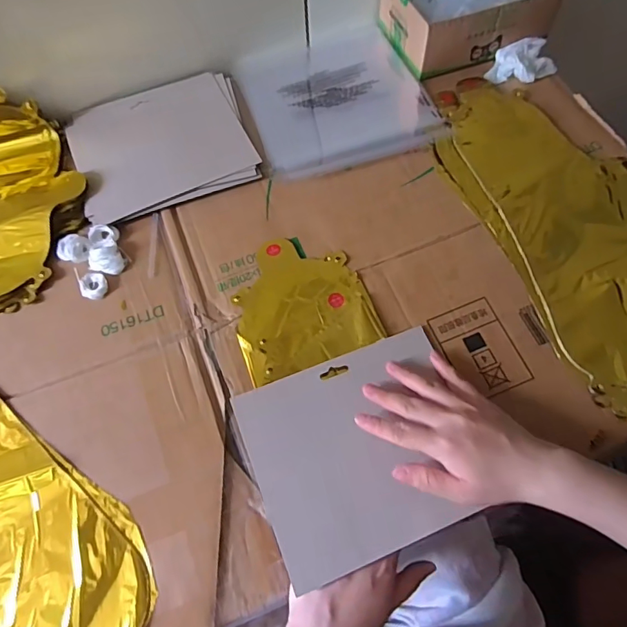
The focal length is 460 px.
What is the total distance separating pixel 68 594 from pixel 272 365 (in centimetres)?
24.6

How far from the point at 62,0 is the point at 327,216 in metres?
0.396

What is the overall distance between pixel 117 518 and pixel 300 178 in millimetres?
386

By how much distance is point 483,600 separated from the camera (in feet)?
1.592

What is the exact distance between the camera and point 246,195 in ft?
1.716

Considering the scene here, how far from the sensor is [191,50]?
629 mm

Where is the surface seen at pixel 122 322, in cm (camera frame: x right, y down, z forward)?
(-19.3, 0.9, 46.8)

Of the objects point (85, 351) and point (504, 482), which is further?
point (85, 351)

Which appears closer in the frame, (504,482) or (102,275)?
(504,482)

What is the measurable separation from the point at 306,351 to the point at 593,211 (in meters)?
0.338

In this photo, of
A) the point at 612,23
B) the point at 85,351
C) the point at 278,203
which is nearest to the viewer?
the point at 85,351

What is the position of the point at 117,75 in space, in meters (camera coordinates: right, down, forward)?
(-0.253, -0.306, 0.596)

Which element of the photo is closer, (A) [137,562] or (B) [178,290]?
(A) [137,562]

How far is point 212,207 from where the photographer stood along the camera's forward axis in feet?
1.699

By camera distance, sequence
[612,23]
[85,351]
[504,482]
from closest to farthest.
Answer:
[504,482]
[85,351]
[612,23]

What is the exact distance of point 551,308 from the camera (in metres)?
0.454

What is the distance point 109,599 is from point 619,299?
0.525m

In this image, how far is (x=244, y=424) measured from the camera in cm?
39.9

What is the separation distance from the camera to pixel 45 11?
1.722ft

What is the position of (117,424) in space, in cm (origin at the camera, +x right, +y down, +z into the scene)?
(-18.1, 10.3, 42.7)

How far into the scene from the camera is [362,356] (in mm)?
434

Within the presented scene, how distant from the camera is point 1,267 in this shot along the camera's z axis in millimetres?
491

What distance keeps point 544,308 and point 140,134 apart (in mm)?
494
